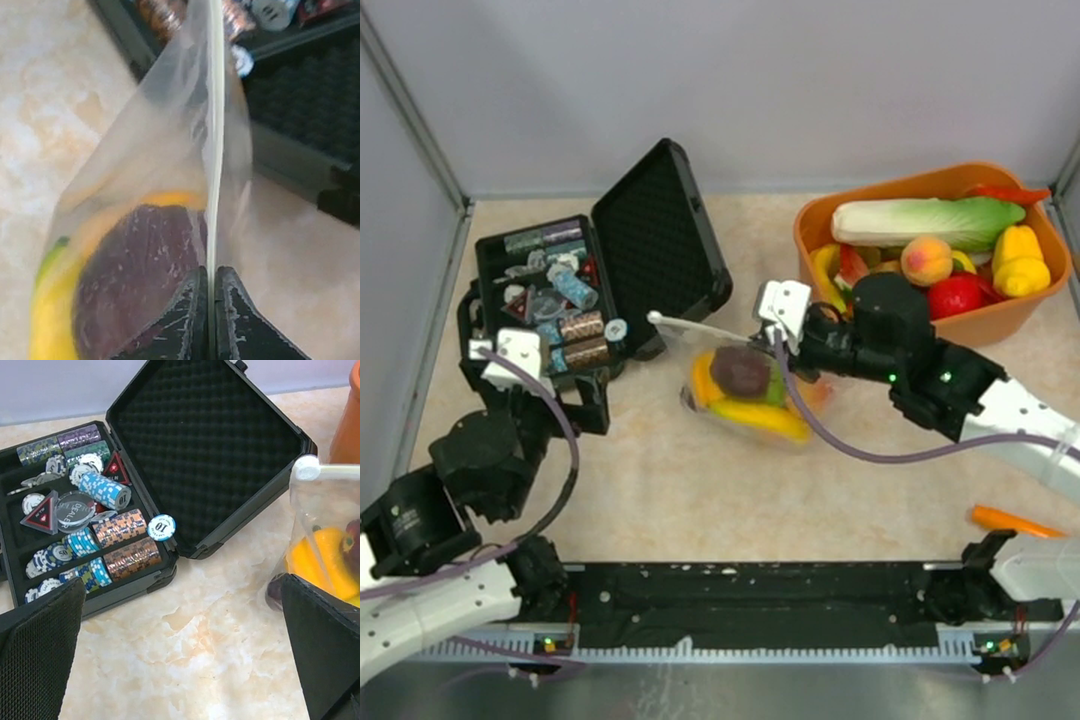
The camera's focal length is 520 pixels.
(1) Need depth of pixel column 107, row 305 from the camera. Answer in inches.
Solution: Depth: 8.5 inches.
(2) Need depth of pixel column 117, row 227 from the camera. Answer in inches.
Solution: Depth: 9.2 inches.
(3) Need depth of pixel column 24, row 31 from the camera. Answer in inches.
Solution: Depth: 18.9 inches.
